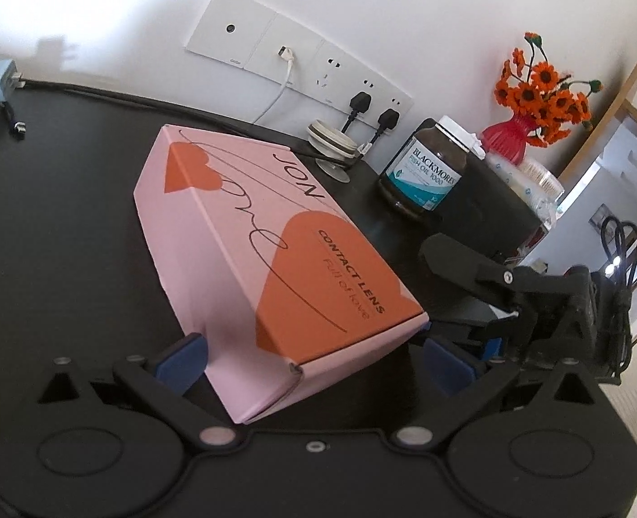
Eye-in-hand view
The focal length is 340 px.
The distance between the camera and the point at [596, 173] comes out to 2.931 m.
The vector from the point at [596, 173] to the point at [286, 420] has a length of 4.494 m.
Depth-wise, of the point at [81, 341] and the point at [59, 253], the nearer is the point at [81, 341].
